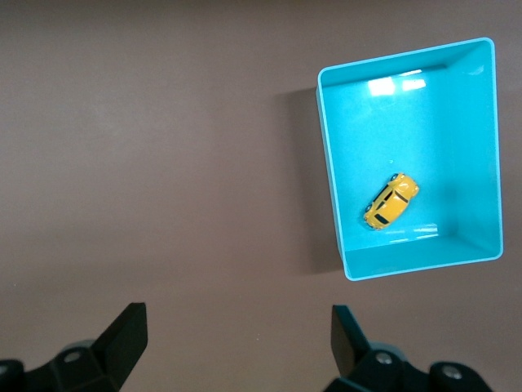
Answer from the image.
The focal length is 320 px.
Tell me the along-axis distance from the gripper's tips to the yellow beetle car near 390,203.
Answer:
375 mm or so.
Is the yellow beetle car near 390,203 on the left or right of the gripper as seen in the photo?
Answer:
Right for the yellow beetle car near 390,203.
